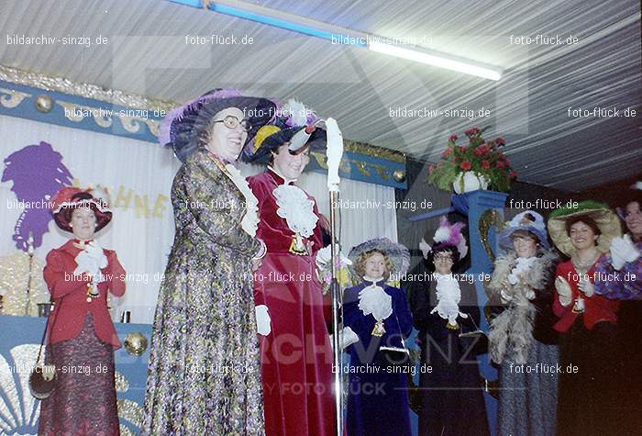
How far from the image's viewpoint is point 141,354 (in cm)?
435

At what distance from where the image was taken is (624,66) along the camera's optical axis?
16.5ft

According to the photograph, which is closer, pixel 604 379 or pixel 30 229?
pixel 604 379

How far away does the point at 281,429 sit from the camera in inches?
127

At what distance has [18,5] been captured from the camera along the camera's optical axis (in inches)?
165

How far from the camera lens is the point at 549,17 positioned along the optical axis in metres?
4.43

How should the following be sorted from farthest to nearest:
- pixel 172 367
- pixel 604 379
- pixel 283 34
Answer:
pixel 283 34 > pixel 604 379 > pixel 172 367

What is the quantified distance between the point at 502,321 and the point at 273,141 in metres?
1.87

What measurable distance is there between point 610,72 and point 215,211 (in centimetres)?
357

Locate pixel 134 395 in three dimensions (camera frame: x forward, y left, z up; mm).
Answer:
(4188, 1168, -1108)

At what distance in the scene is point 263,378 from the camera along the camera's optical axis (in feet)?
10.7

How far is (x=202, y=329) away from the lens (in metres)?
2.98

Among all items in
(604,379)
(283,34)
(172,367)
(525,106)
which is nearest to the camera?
(172,367)

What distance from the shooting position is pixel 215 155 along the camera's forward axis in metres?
3.29

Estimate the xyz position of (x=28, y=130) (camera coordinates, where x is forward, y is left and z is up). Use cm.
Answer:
(488, 213, 63)

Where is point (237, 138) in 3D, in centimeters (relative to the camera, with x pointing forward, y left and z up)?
(338, 42, 40)

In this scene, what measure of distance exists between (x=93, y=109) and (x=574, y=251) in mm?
3621

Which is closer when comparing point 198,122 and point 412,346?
point 198,122

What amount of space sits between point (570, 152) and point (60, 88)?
181 inches

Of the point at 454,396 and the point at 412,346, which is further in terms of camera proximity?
the point at 412,346

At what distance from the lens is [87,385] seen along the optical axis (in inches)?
153

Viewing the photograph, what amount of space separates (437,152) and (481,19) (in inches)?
82.6

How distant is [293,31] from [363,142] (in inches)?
79.9
